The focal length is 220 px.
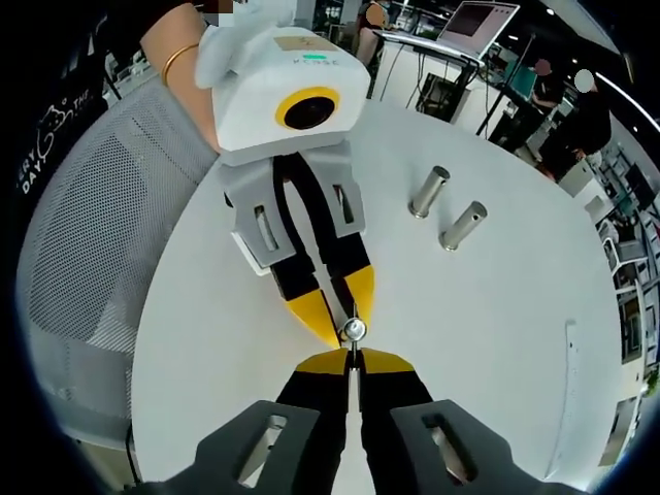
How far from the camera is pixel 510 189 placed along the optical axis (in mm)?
319

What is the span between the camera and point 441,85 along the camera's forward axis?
181.7 cm

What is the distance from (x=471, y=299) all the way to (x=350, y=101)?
0.704 ft

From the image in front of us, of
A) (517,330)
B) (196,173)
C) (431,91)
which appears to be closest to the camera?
(517,330)

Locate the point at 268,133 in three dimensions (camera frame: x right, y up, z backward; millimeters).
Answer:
(-34, 54, -83)

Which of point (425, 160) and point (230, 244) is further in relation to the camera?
point (425, 160)

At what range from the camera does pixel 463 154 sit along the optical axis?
1.099 feet

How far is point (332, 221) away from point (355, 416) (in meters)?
0.150

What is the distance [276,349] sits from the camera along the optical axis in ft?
0.519

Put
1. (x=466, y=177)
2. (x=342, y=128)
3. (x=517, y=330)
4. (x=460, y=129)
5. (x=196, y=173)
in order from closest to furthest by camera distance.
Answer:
(x=342, y=128), (x=517, y=330), (x=196, y=173), (x=466, y=177), (x=460, y=129)

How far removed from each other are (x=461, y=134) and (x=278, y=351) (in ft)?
1.678

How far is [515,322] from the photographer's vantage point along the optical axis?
0.635 feet

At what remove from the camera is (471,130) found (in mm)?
1504

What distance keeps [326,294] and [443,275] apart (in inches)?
4.80

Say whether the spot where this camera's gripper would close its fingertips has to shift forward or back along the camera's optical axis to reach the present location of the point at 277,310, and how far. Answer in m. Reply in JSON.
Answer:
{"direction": "forward", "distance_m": 0.048}

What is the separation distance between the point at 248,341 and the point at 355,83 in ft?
0.611

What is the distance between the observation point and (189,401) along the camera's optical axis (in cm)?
11.9

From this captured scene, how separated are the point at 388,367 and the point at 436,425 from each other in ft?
0.134

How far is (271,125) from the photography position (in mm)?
78

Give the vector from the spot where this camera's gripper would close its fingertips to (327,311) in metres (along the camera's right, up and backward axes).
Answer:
(-0.013, 0.028, 0.002)

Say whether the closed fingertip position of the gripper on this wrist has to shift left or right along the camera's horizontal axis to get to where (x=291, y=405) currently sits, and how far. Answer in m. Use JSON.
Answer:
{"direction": "left", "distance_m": 0.021}

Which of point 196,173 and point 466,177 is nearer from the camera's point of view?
point 196,173

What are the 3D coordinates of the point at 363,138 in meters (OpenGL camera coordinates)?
(0.031, 0.175, -0.302)

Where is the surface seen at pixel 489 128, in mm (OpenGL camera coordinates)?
(1326, 1134, -1415)

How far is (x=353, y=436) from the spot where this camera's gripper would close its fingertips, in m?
0.087

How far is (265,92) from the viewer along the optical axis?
58mm
